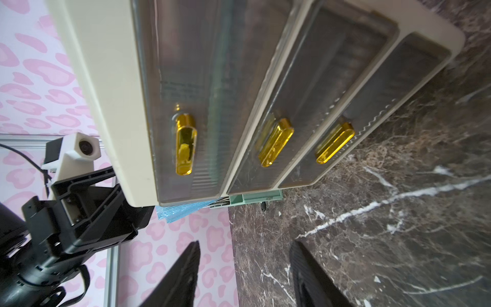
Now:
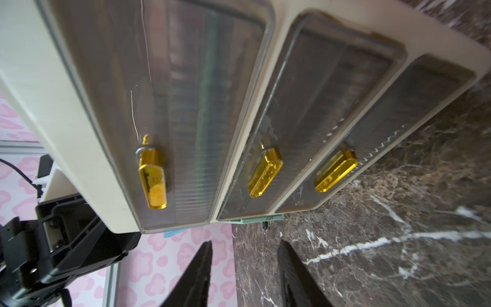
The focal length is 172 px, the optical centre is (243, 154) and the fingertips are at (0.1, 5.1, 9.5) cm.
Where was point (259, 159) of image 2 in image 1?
[271, 129]
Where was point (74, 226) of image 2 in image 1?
[89, 204]
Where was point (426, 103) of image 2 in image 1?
[412, 79]
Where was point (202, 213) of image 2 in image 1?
[213, 188]
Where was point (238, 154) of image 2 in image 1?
[255, 123]
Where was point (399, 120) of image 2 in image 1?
[389, 95]
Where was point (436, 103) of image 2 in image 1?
[419, 79]
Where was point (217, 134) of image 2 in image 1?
[242, 103]
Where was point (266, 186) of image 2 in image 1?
[276, 155]
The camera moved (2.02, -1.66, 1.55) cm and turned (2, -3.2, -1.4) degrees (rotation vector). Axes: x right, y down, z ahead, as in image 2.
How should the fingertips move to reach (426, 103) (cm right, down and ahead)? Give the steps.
Same point in image 1: (412, 79)
Lens distortion: small, but non-square pixels can throw off triangulation
Depth by eye: about 11.8 cm
Right of the camera: about 12.6 cm
Down from the camera: about -3.2 cm
Offset = (right, down, depth) - fingertips = (12.6, -3.2, 11.8) - (0.1, 5.1, 9.5) = (12.5, -8.3, 2.3) cm
Between the fingers? no
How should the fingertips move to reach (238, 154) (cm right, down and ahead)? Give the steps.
Same point in image 1: (255, 123)
Lens distortion: small
With the camera's turn undone = (255, 123) rotated by (-2, 3.2, 1.4) degrees = (265, 129)
Disparity in x = 265 - 238 = 27 px
Pixels from centre = 265 - 243 = 22 px
Depth = (focal length * move right - pixels from centre * move ahead) / disparity = (172 * 2.02 - 22 * 1.55) / 27 = (347.44 - 34.1) / 27 = 313.34 / 27 = 11.6 cm
Right of the camera = (x - centre x) * depth / focal length = (238 - 243) * 11.6 / 172 = -0.3 cm
Down from the camera = (y - centre y) * depth / focal length = (154 - 154) * 11.6 / 172 = 0.0 cm
Offset = (right, down, depth) - fingertips = (-0.3, 0.0, 11.6) - (0.1, 5.1, 9.5) = (-0.4, -5.1, 2.1) cm
Between the fingers? no
